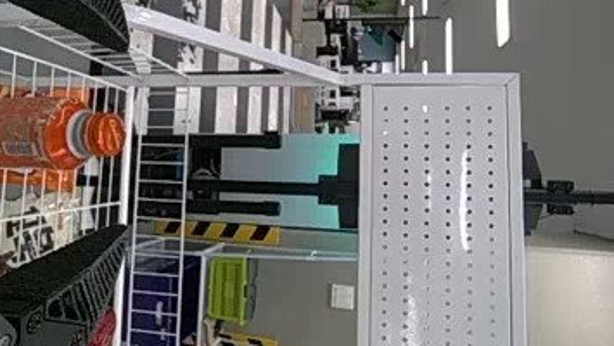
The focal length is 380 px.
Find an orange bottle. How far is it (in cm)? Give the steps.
Position in the image: (28, 132)
Edge pixels: (44, 97), (44, 166)
Span in the image = 166 − 97 = 69 px
Physical span ≈ 6.1 cm
Depth = focal length × physical span / span in the image = 380 × 6.1 / 69 = 33.6 cm
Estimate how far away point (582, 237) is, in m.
2.09
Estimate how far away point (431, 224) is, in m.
0.49
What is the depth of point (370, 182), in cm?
51.0
